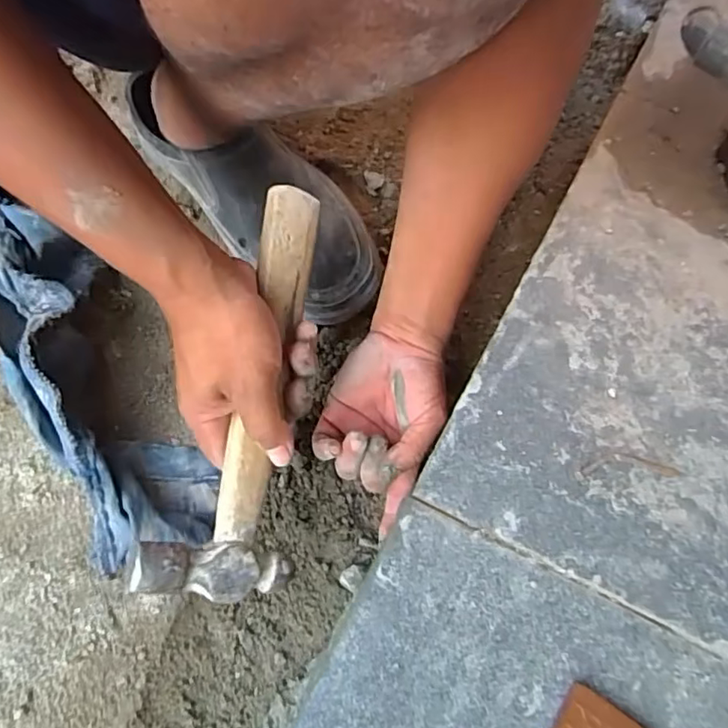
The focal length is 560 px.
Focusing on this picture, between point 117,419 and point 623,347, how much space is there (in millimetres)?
361

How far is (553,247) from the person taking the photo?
404 millimetres

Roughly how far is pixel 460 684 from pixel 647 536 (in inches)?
5.44

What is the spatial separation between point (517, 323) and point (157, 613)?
310 millimetres

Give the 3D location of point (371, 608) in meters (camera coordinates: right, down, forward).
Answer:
(0.005, 0.133, 0.293)

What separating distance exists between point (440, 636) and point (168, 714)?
19.5 cm

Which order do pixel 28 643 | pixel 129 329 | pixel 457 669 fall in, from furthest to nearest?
pixel 129 329
pixel 28 643
pixel 457 669

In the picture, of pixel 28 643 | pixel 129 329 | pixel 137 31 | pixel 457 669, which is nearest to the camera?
pixel 457 669

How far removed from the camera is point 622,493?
322mm

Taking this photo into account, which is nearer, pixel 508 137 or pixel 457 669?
pixel 457 669

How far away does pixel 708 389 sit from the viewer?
0.353 meters

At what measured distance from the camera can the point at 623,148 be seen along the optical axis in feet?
1.492

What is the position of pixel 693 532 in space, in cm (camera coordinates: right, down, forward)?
(19.5, 10.0, 30.9)

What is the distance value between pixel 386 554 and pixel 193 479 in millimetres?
165

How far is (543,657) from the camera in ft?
0.918

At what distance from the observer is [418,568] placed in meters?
0.303

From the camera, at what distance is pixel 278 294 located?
349 mm

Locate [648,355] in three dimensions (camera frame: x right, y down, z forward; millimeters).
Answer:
(192, -5, 362)

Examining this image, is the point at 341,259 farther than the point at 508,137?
Yes

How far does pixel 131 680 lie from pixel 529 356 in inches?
12.95

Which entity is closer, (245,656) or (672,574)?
(672,574)

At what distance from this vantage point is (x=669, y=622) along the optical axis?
288 mm

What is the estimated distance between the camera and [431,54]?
210 mm
